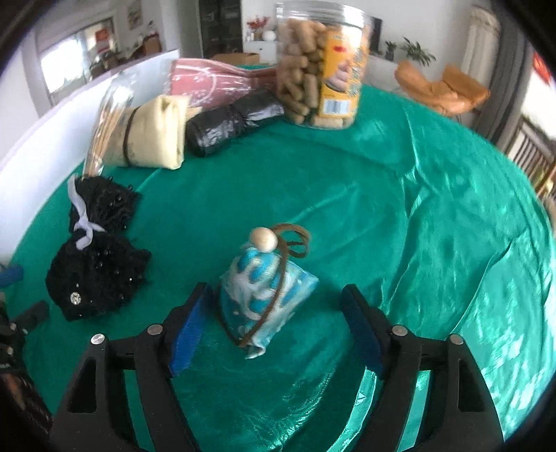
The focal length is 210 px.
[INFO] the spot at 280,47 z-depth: 171 mm.
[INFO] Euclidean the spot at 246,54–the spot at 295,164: 2873 mm.
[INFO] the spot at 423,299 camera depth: 109 mm.
